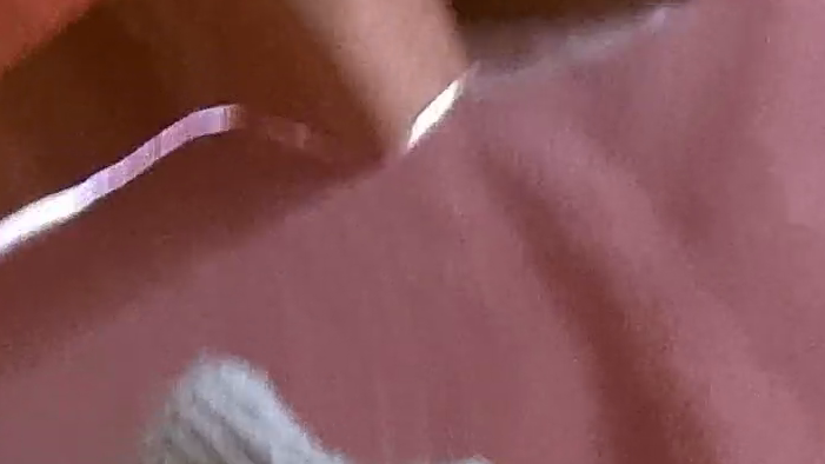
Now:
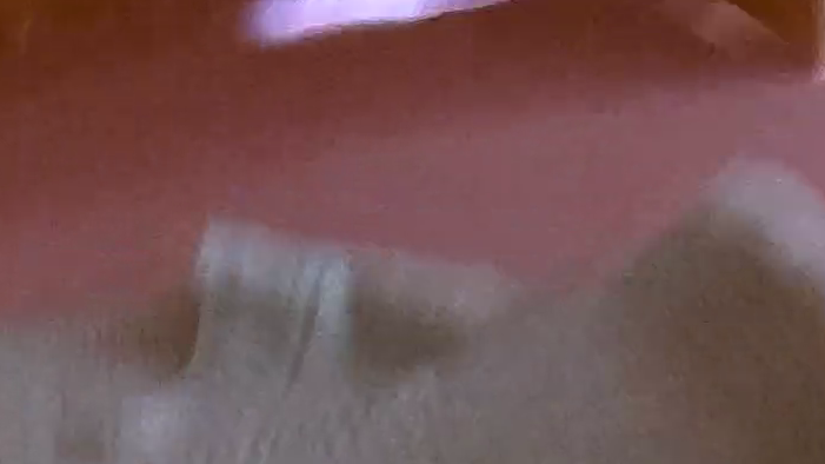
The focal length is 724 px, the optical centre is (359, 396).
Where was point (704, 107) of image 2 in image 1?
[263, 254]
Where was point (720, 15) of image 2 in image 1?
[302, 132]
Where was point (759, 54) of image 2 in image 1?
[344, 156]
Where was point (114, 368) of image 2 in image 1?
out of view
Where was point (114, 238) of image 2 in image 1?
out of view
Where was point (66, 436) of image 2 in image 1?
out of view
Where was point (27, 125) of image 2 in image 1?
out of view
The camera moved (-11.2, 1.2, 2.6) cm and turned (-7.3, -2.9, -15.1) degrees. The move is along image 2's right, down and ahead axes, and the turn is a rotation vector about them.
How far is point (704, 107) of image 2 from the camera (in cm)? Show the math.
Match in image 1: (263, 254)
Lens distortion: too large to triangulate
Depth ≈ 19.8 cm
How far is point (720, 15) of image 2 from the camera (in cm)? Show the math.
Match in image 1: (302, 132)
Lens distortion: too large to triangulate
Depth ≈ 21.5 cm
